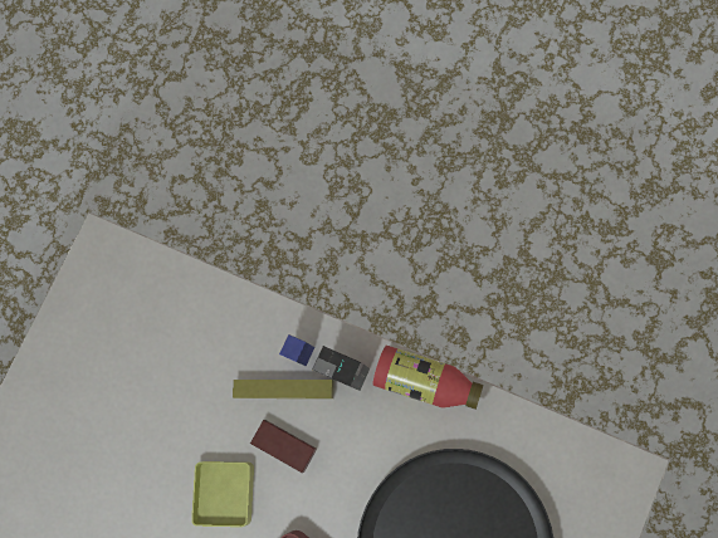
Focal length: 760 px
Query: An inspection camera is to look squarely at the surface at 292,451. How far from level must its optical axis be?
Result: 90 deg
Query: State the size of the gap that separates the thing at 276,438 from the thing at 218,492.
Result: 0.8 in
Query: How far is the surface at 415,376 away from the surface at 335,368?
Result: 3.7 in
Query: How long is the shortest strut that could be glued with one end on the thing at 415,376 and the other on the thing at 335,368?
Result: 0.5 in
